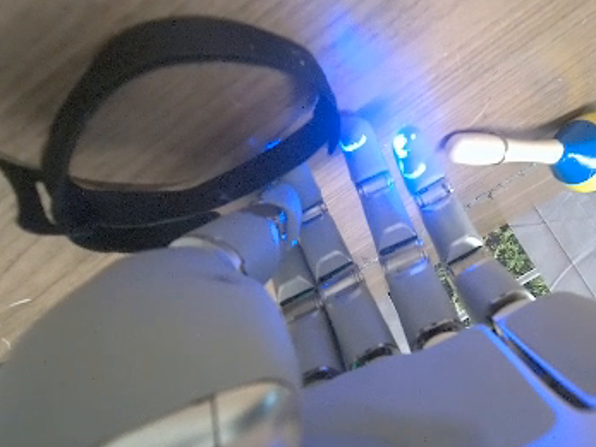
How far is the maraca near (557, 148) beyond the black velcro strap near (172, 133) as seen from the camera?
Approx. 10.8 centimetres
Can you estimate how far the surface at (377, 171) is from the maraca near (557, 148)?
Approx. 18.6 centimetres
Of the two, the surface at (471, 86) and the surface at (122, 107), which is closest to the camera?
The surface at (122, 107)
I'd like the distance from the camera to the surface at (62, 28).
Approx. 9.6 centimetres
depth of the surface at (377, 171)
Approx. 13.4 centimetres
